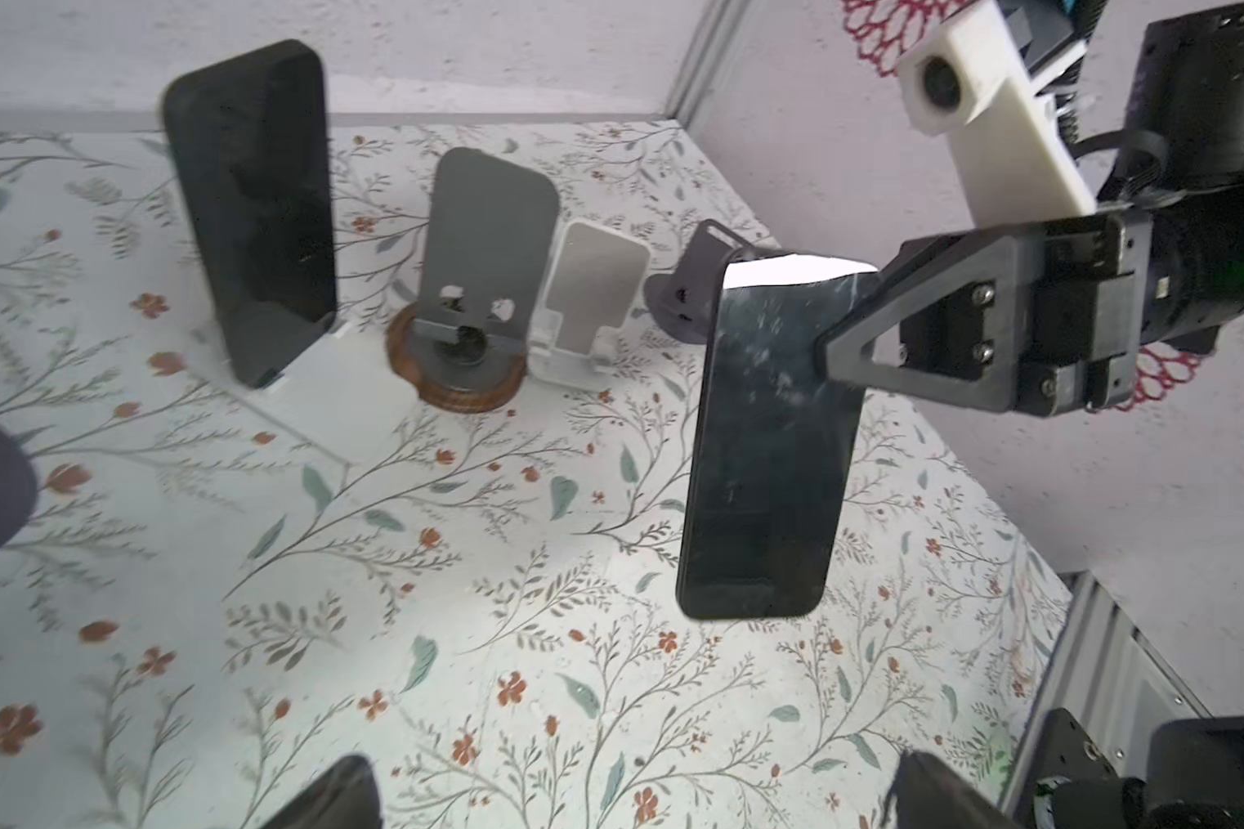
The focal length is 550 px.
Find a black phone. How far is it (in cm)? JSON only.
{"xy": [241, 110], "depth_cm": 20.4}
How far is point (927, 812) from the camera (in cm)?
8.5
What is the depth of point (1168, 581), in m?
0.582
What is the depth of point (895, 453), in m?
0.572
